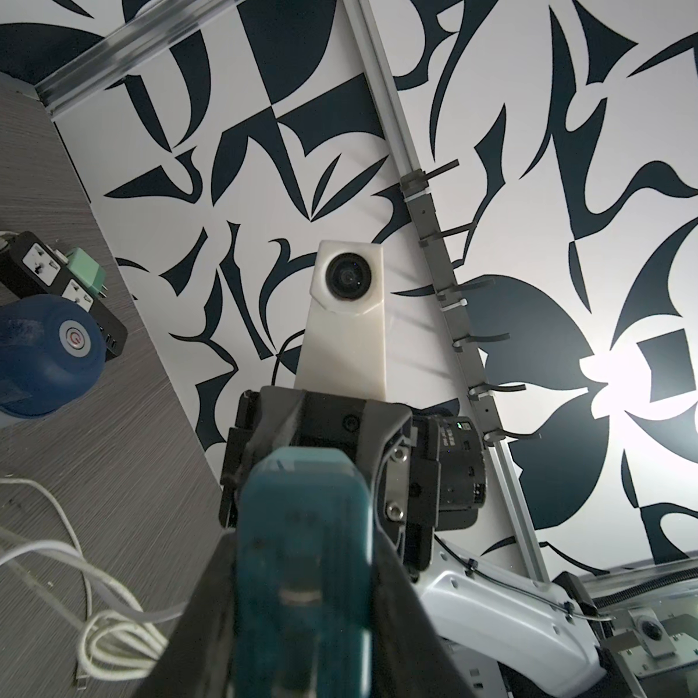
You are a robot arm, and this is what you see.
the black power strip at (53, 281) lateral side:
left
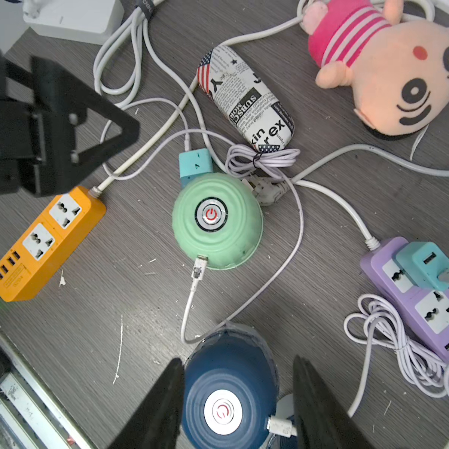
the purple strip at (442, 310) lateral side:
right
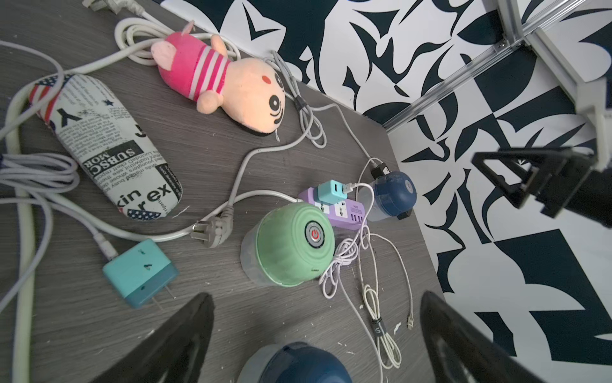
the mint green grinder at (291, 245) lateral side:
left
